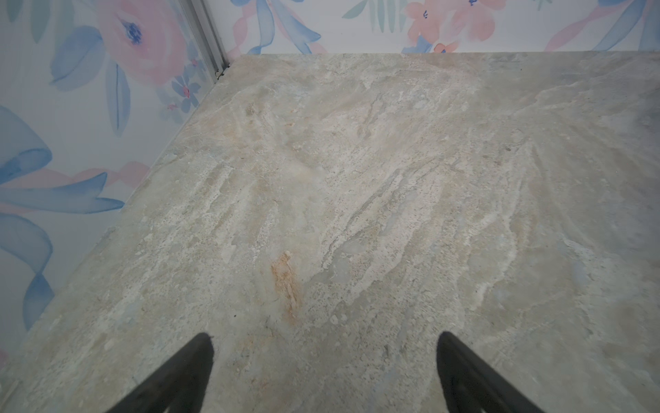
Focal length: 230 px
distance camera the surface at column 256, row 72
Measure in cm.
40.5 centimetres
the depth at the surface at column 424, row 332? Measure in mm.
165 millimetres
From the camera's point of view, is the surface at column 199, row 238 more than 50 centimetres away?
no
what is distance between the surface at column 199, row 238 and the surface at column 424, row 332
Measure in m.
0.210 metres
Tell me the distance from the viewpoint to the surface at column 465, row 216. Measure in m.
0.214 metres
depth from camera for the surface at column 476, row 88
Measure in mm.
323 millimetres
